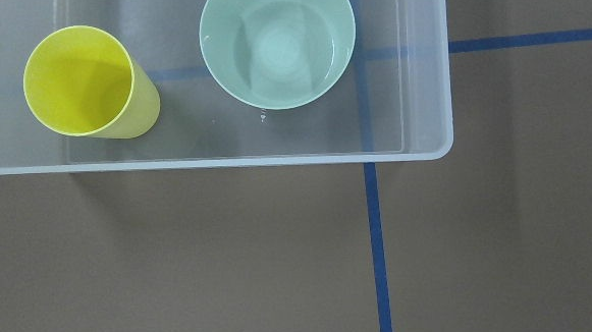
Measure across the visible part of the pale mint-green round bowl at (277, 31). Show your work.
Physical span ~ 12.2 cm
Edge pixels: (199, 32), (355, 32)
Span in the image = 355 - 199 = 156 px
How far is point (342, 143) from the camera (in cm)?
40.5
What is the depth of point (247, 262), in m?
0.40
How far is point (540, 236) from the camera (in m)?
0.40
